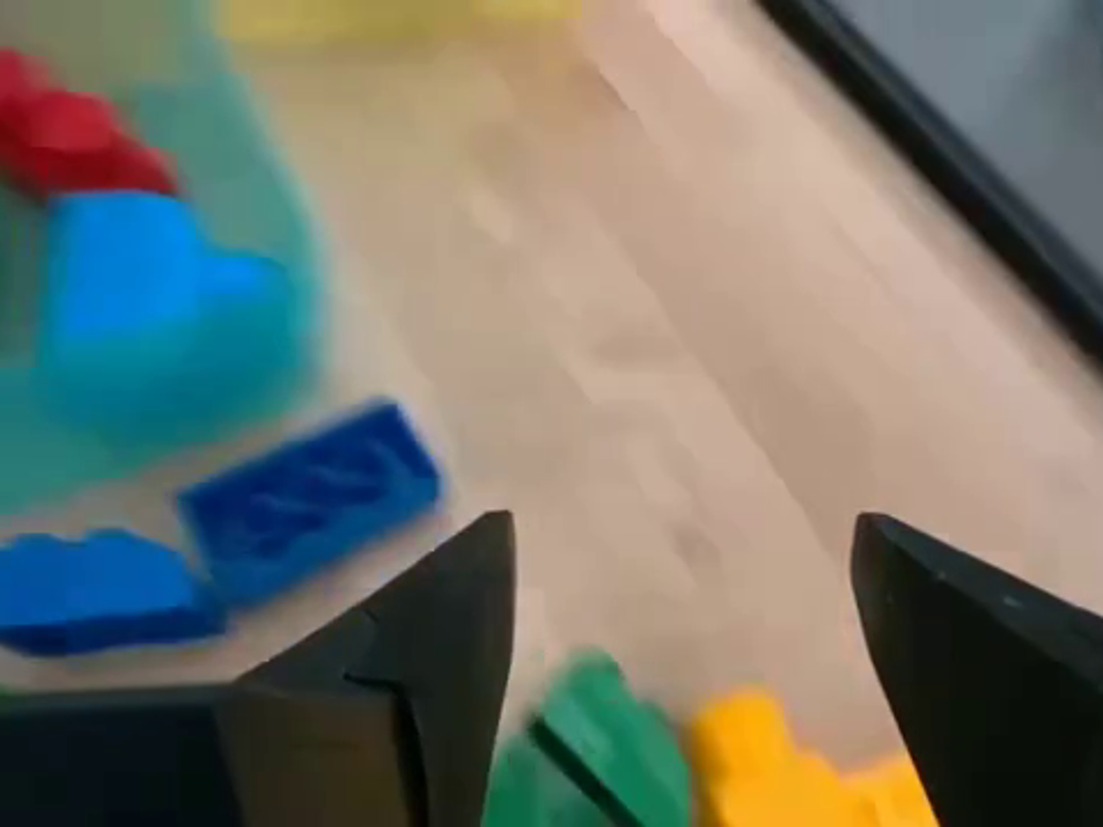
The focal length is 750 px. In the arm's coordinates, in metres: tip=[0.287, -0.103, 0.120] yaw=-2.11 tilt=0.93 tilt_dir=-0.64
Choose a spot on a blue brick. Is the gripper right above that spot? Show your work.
Blue brick: pixel (279, 515)
Going straight down, the gripper lands at: (619, 686)
Gap right in the picture ≈ -0.092 m
Gap up in the picture ≈ 0.042 m
Picture right, in the arm's axes = (cos(yaw), sin(yaw)) = (cos(-2.11), sin(-2.11)) = (-0.513, -0.858)
Picture up, in the arm's axes = (-sin(yaw), cos(yaw)) = (0.858, -0.513)
Move = gap right · picture right + gap up · picture up = -0.092 · (-0.513, -0.858) + 0.042 · (0.858, -0.513) = (0.083, 0.057) m
New position = tip + move = (0.287, -0.103) + (0.083, 0.057) = (0.370, -0.046) m
Distance to move = √(0.083² + 0.057²) = 0.101 m
Lined up (within 0.02 m)? 0.101 ≥ 0.02, so no
